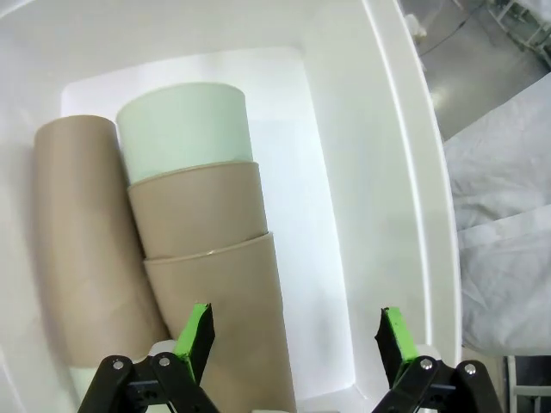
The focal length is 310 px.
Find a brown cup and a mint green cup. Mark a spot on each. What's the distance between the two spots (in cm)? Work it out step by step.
Brown cup: pixel (198, 210), depth ≈ 14.5 cm
Mint green cup: pixel (170, 145), depth ≈ 14.7 cm
Offset across the image ≈ 3.6 cm
Depth offset = 14.7 − 14.5 = 0.2 cm
Total distance = √(offset across the image² + depth offset²) = √(3.6² + 0.2²) = 3.6 cm
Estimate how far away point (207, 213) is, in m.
0.147
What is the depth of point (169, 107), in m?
0.145
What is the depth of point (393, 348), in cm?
10.2
